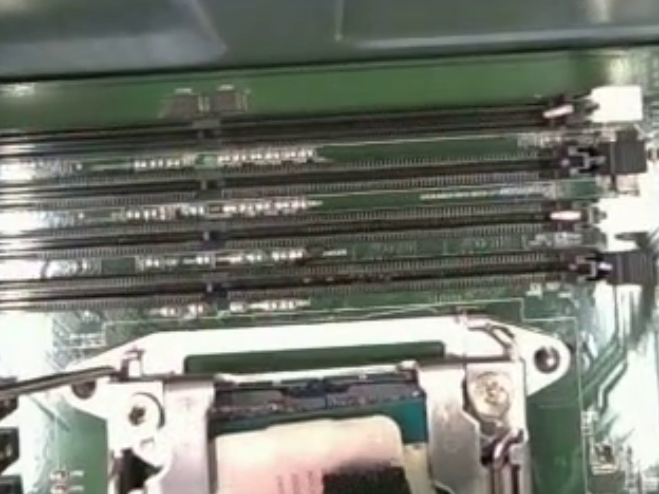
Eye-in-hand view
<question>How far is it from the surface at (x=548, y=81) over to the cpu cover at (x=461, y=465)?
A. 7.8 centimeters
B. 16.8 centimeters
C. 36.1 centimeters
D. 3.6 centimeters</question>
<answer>A. 7.8 centimeters</answer>
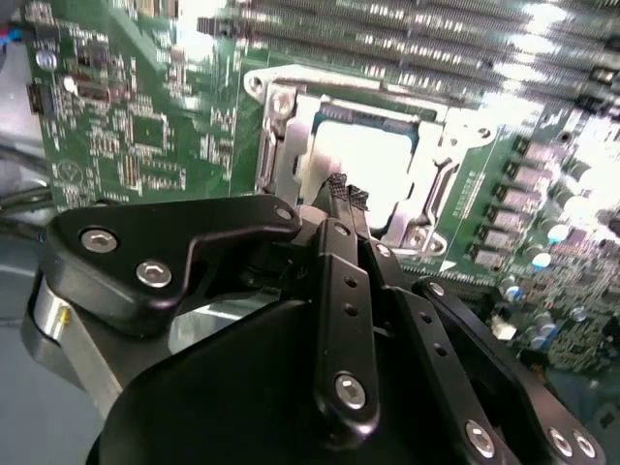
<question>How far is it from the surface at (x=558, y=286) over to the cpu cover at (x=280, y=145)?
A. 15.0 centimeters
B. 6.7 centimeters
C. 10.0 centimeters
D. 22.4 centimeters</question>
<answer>A. 15.0 centimeters</answer>
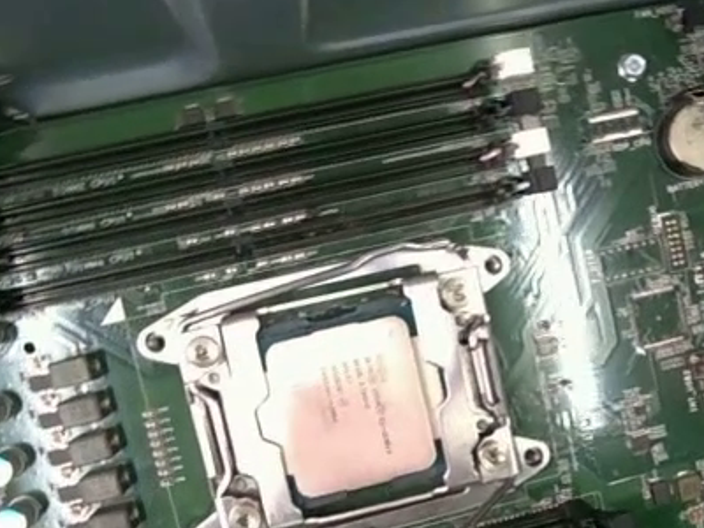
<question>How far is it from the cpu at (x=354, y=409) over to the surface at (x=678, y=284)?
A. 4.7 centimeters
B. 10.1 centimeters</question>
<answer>B. 10.1 centimeters</answer>
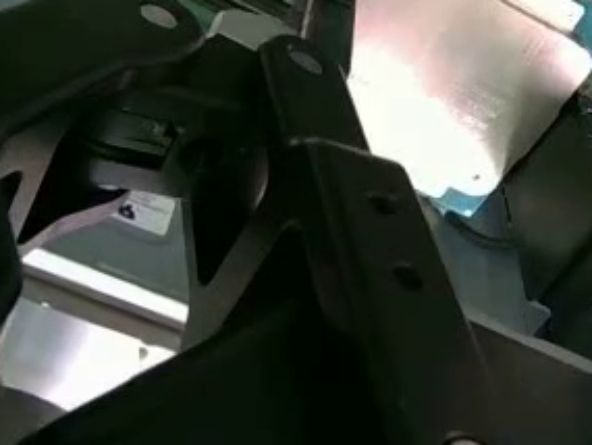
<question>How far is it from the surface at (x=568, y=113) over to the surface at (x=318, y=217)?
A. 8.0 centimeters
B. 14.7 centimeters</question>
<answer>A. 8.0 centimeters</answer>
